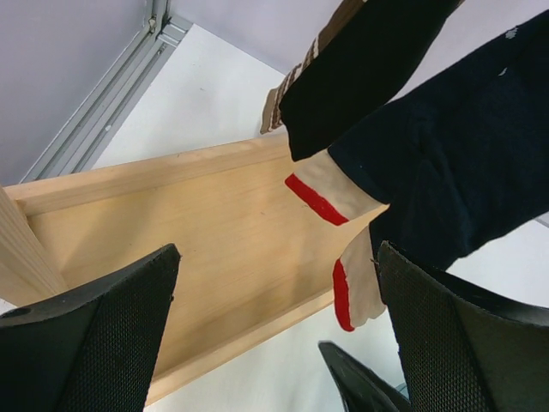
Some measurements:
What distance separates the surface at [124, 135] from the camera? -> I'd say 440 mm.
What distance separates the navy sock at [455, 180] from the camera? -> I'd say 178 mm.
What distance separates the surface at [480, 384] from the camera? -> I'd say 72 mm.
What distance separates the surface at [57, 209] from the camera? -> I'd say 364 mm.
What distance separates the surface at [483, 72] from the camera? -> I'd say 173 mm.
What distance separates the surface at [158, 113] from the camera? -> I'd say 472 mm.
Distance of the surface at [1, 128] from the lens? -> 330 mm or so.
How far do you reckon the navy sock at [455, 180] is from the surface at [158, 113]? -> Roughly 413 mm in a straight line.
